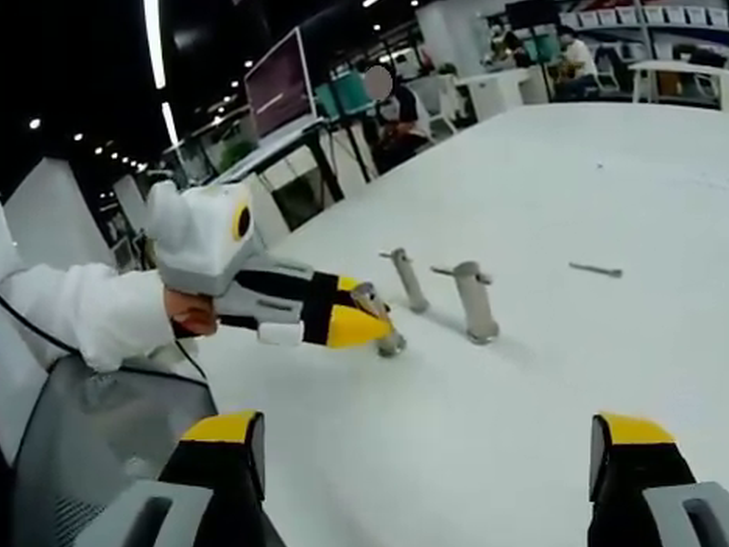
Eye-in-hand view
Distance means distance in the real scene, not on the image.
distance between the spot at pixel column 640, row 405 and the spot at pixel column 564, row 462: 6.1 cm
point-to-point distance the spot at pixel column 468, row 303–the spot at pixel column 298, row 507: 19.1 cm
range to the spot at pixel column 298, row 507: 18.2 cm
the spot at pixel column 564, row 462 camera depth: 13.7 cm
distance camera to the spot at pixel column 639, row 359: 15.8 cm
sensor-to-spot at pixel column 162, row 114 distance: 413.2 cm
